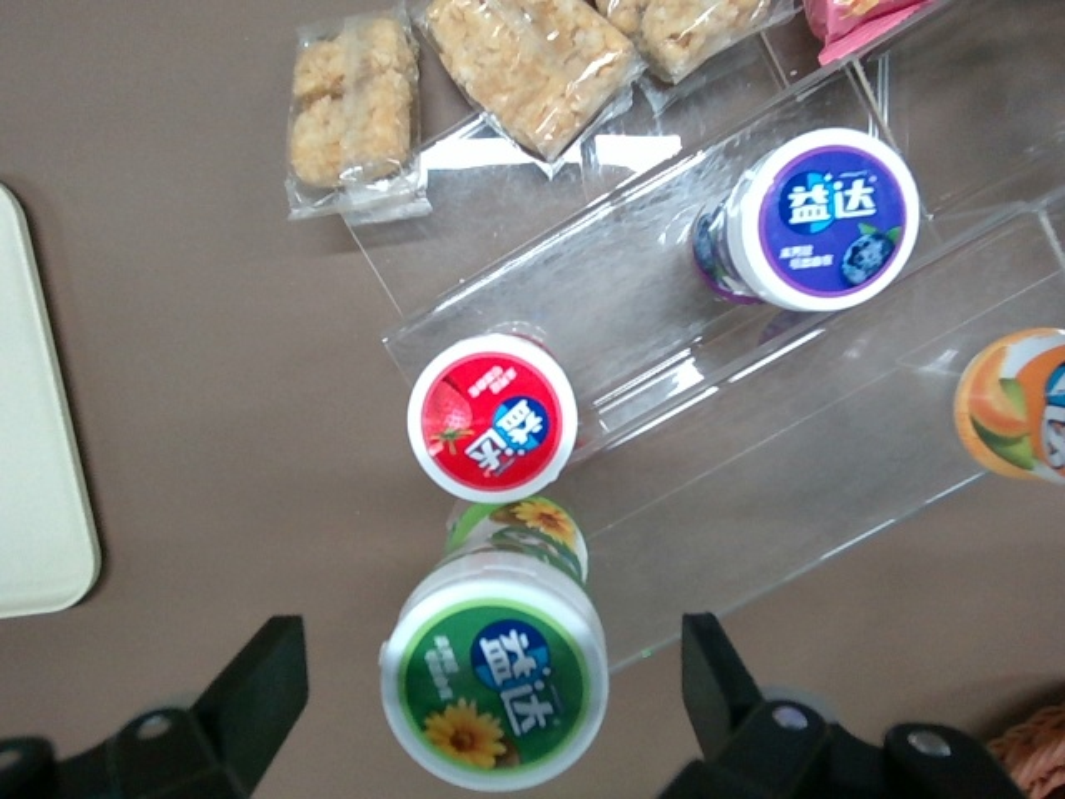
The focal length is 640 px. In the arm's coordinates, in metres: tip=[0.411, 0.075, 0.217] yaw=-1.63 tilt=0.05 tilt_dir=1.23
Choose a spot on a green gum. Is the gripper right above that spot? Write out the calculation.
Green gum: pixel (496, 673)
Where the gripper would land: (499, 620)
Offset right in the image ≈ 0.001 m
Offset up in the image ≈ -0.009 m
Image right, in the arm's axes = (cos(yaw), sin(yaw)) = (cos(-1.63), sin(-1.63)) = (-0.059, -0.998)
Image up, in the arm's axes = (-sin(yaw), cos(yaw)) = (0.998, -0.059)
Move = offset right × image right + offset up × image up = 0.001 × (-0.059, -0.998) + (-0.009) × (0.998, -0.059) = (-0.009, 0.000) m
Target = tip + move = (0.411, 0.075) + (-0.009, 0.000) = (0.402, 0.075) m
Distance to move = √((-0.009)² + 0.000²) = 0.009 m
Lined up (within 0.02 m)? 0.009 < 0.02, so yes
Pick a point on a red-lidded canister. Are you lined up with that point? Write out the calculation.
Red-lidded canister: pixel (493, 416)
Where the gripper would land: (499, 620)
Offset right in the image ≈ -0.007 m
Offset up in the image ≈ 0.043 m
Image right, in the arm's axes = (cos(yaw), sin(yaw)) = (cos(-1.63), sin(-1.63)) = (-0.059, -0.998)
Image up, in the arm's axes = (-sin(yaw), cos(yaw)) = (0.998, -0.059)
Move = offset right × image right + offset up × image up = -0.007 × (-0.059, -0.998) + 0.043 × (0.998, -0.059) = (0.043, 0.004) m
Target = tip + move = (0.411, 0.075) + (0.043, 0.004) = (0.454, 0.079) m
Distance to move = √(0.043² + 0.004²) = 0.043 m
Lined up (within 0.02 m)? 0.043 ≥ 0.02, so no
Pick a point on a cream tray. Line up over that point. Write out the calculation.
Cream tray: pixel (32, 433)
Where the gripper would land: (499, 620)
Offset right in the image ≈ -0.307 m
Offset up in the image ≈ 0.015 m
Image right, in the arm's axes = (cos(yaw), sin(yaw)) = (cos(-1.63), sin(-1.63)) = (-0.059, -0.998)
Image up, in the arm's axes = (-sin(yaw), cos(yaw)) = (0.998, -0.059)
Move = offset right × image right + offset up × image up = -0.307 × (-0.059, -0.998) + 0.015 × (0.998, -0.059) = (0.033, 0.306) m
Target = tip + move = (0.411, 0.075) + (0.033, 0.306) = (0.444, 0.381) m
Distance to move = √(0.033² + 0.306²) = 0.308 m
Lined up before the move (within 0.02 m)? 0.308 ≥ 0.02, so no
